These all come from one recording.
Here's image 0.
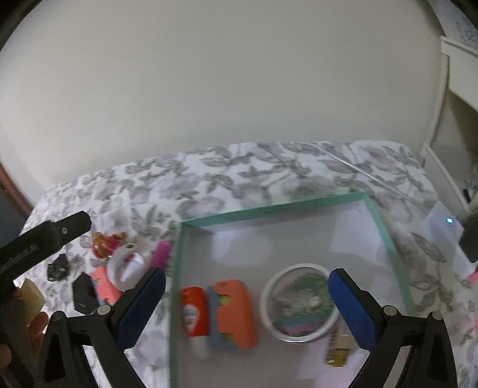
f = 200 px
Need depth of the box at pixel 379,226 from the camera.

17.8 cm.

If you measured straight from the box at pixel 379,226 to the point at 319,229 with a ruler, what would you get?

7.3 cm.

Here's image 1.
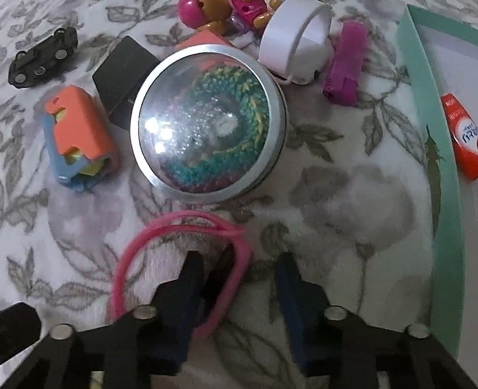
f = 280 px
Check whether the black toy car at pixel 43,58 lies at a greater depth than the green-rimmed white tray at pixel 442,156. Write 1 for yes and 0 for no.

1

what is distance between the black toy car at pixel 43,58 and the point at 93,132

11.9 cm.

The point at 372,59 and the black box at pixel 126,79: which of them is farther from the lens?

The point at 372,59.

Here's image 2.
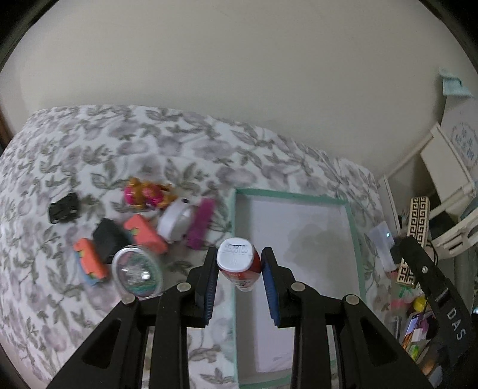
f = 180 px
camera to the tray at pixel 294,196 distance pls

29.9 cm.

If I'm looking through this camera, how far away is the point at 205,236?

26.2 cm.

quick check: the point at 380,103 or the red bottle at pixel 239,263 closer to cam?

The red bottle at pixel 239,263.

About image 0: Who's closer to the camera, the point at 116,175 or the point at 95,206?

The point at 95,206.

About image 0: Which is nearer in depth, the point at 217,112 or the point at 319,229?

The point at 319,229.

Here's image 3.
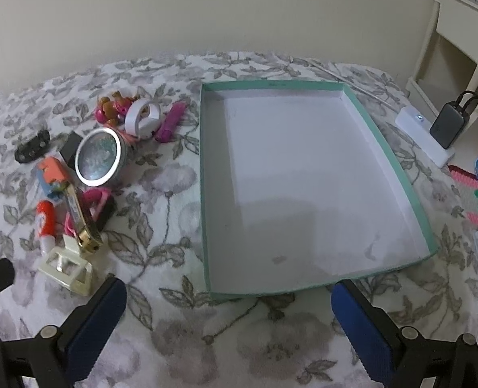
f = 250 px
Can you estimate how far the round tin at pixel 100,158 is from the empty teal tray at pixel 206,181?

12.6 cm.

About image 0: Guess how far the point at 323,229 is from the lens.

21.3 cm.

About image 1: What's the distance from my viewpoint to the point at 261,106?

10.9 cm.

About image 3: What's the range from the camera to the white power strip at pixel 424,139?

30.9 cm.

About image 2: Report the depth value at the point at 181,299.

7.1 cm.

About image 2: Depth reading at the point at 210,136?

35.2 cm.

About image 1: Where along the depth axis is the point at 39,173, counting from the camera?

15.8 cm.

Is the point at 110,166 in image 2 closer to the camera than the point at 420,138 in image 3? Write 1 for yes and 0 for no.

1

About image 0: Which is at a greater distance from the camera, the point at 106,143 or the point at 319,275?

The point at 106,143.

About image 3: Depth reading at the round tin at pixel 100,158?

24.9 cm.

